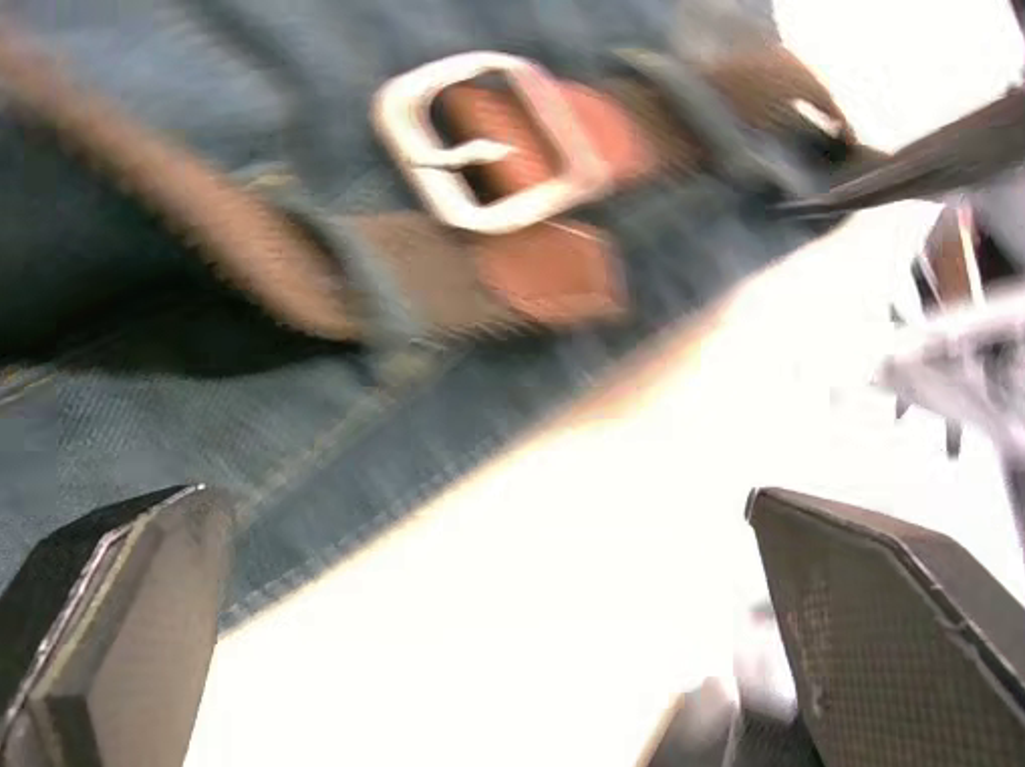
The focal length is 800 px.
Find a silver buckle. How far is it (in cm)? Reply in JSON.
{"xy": [399, 109], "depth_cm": 17.4}
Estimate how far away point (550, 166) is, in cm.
18.6
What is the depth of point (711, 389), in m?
0.26
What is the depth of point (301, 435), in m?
0.15
